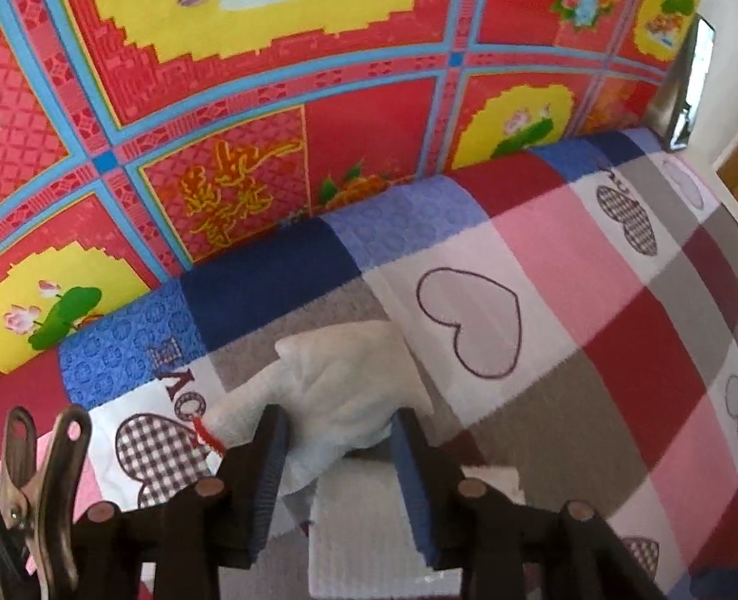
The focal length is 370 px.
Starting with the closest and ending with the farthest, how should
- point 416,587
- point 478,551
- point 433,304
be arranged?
point 478,551
point 416,587
point 433,304

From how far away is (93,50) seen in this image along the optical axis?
0.213 ft

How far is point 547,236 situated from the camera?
0.19m

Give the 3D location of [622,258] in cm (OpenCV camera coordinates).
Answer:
(15.6, -2.7, 18.7)

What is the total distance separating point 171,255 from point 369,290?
9.4 cm

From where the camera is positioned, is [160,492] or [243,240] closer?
[160,492]

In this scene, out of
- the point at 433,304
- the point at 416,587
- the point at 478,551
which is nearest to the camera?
the point at 478,551

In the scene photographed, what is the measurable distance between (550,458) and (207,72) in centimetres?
19.7

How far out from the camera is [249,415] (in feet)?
0.37

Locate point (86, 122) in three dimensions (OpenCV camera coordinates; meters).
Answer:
(-0.088, -0.060, 0.082)

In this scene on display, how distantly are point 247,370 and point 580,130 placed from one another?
0.988 ft

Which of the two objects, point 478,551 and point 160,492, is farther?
point 160,492

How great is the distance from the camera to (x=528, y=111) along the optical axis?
0.647ft

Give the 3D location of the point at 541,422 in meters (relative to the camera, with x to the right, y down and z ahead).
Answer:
(0.076, 0.052, 0.142)

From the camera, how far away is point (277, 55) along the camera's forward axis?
10.4 cm

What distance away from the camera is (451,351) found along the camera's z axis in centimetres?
15.4

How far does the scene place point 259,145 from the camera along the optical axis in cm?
13.4

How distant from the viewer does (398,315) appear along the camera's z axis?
0.16 m

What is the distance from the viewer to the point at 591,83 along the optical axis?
19.6 centimetres

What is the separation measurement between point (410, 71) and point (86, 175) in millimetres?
135

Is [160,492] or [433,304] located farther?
[433,304]

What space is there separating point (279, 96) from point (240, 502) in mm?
131

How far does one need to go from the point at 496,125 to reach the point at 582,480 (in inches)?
7.67
